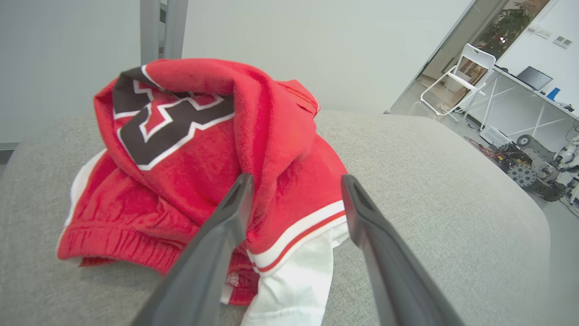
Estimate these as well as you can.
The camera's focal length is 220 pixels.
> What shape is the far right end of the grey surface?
It has a rounded, curved corner.
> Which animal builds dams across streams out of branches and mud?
Beavers build dams out of branches and mud.
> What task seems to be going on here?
The gripper seems to be reaching for a crumpled piece of fabric to pick it up or handle it.
> Determine whether the surface at (121, 272) is positioned at a distance of less than 20 cm from the camera. (Y/N)
Y
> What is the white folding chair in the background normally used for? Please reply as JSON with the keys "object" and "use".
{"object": "folding chair", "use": "sitting on"}
> I want the one farther from the camera, the surface at (193, 169) or the spot near (429, 189). Tell me briefly.
I'd go with the spot near (429, 189).
> Which one is closer to the lens, the clothing near (280, 149) or the surface at (326, 133), in this image? Tell me briefly.
The clothing near (280, 149) is in front.
